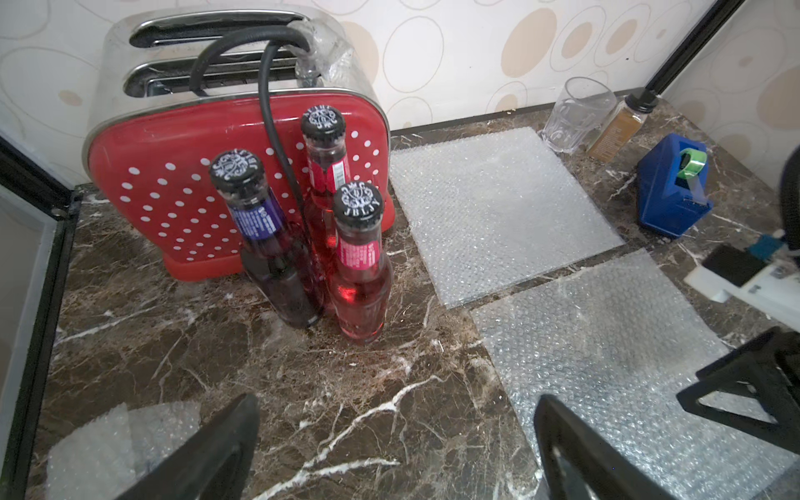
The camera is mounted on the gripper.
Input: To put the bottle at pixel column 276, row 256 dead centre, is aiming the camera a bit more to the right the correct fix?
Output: no
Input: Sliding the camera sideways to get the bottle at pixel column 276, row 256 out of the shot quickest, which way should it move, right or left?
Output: right
